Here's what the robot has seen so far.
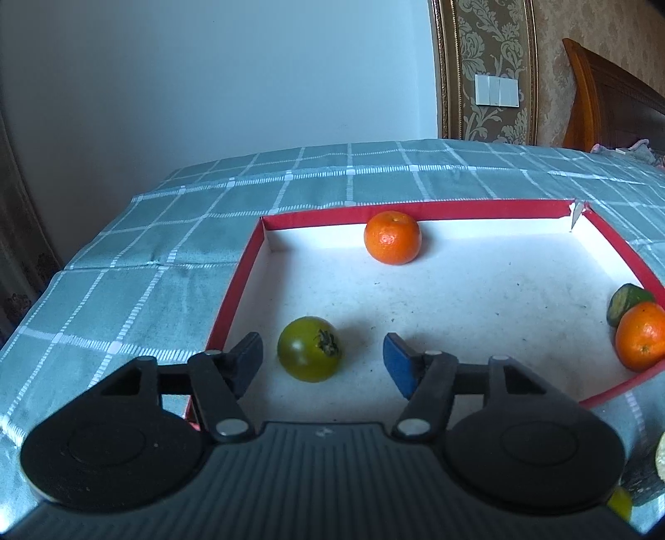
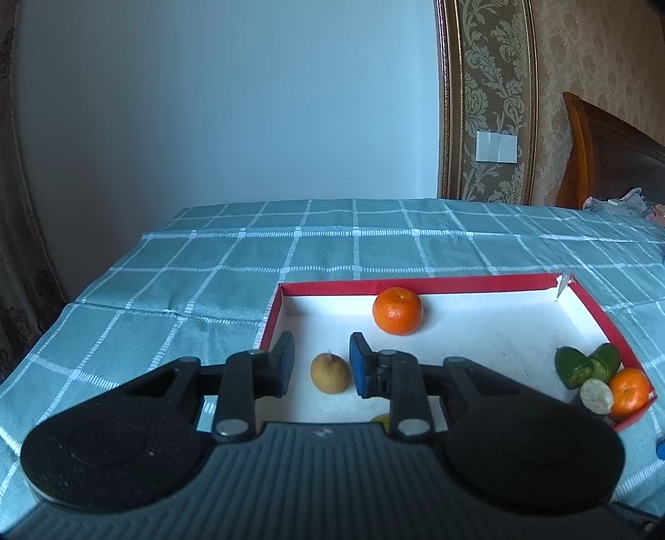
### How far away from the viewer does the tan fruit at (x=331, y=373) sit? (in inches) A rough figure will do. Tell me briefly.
Approximately 8 in.

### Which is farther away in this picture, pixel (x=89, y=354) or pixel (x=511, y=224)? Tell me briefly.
Pixel (x=511, y=224).

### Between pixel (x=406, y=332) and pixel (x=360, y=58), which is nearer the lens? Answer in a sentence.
Pixel (x=406, y=332) is nearer.

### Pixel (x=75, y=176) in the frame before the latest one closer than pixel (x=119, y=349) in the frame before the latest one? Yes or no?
No.

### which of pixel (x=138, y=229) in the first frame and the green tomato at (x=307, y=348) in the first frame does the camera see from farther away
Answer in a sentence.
That's pixel (x=138, y=229) in the first frame.

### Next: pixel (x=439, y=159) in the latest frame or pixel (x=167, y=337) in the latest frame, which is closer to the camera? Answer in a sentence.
Pixel (x=167, y=337) in the latest frame is in front.

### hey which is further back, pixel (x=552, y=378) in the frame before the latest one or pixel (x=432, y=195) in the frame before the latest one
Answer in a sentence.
Pixel (x=432, y=195) in the frame before the latest one is further away.

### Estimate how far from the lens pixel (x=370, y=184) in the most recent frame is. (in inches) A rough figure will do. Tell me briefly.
Around 33 in.

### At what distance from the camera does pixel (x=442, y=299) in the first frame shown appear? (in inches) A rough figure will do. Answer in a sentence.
It's about 8 in away.

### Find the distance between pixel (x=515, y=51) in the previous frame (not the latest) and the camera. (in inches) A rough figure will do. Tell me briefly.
Estimated at 24 in.

